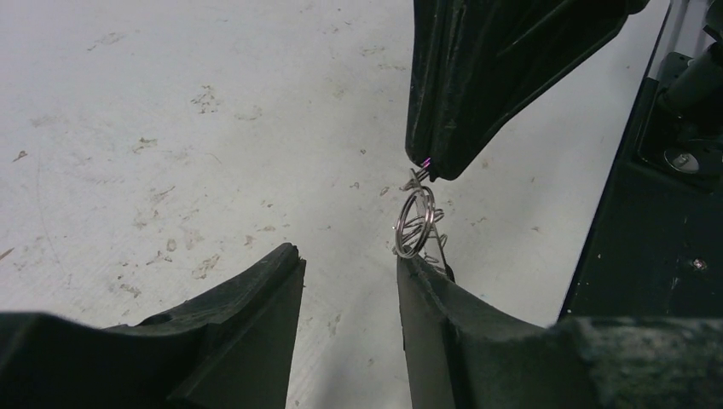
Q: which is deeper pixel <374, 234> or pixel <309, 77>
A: pixel <309, 77>
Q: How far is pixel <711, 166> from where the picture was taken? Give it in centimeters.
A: ~33.4 centimetres
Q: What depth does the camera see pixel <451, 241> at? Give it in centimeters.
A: ~28.4 centimetres
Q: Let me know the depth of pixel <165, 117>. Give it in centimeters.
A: ~33.1 centimetres
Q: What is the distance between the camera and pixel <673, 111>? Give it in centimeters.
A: ~36.1 centimetres
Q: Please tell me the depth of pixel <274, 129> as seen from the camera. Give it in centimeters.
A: ~33.2 centimetres
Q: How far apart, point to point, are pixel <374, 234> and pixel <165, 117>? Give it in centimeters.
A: ~21.8 centimetres
